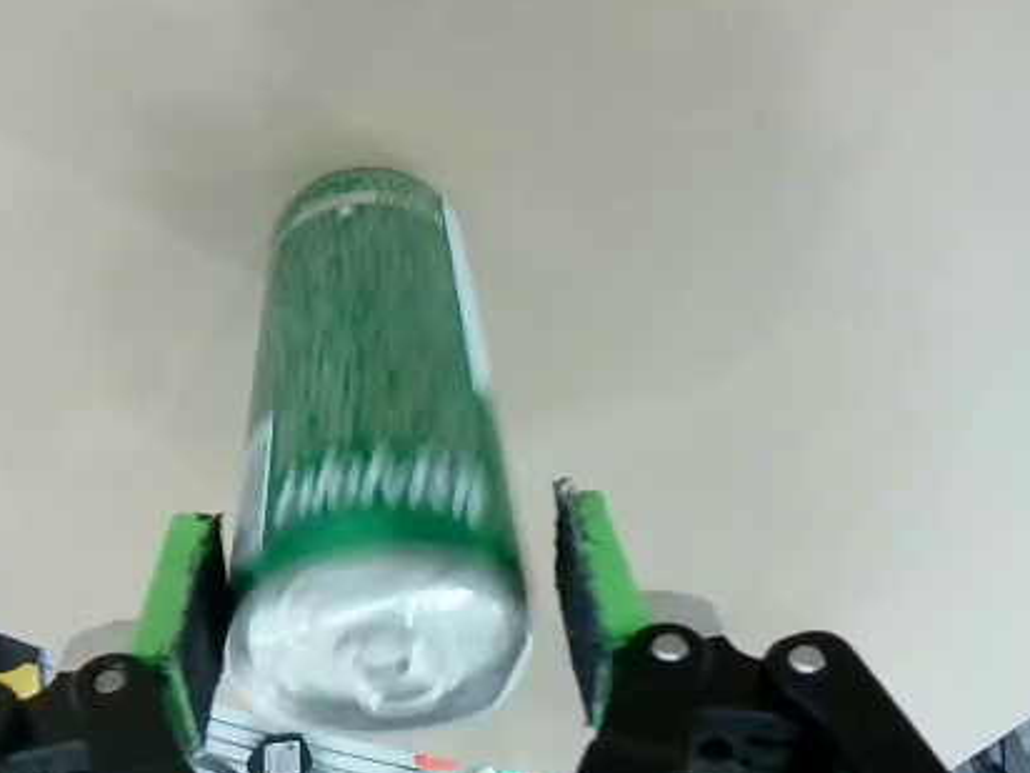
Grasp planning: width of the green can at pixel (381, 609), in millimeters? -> Probably around 44 mm.
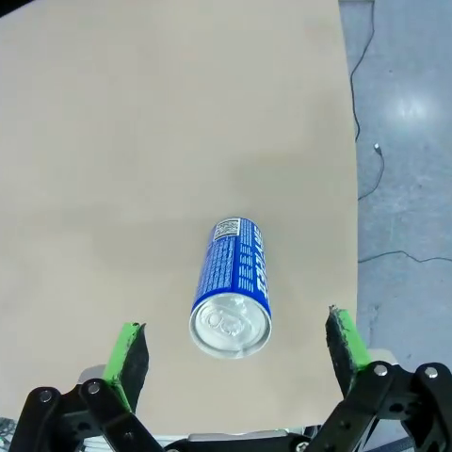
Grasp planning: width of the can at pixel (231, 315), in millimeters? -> Probably around 47 mm.
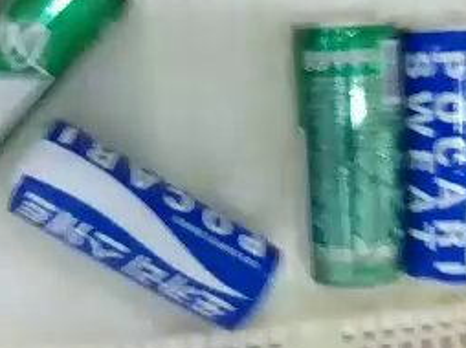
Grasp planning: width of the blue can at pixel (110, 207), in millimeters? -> Probably around 49 mm.
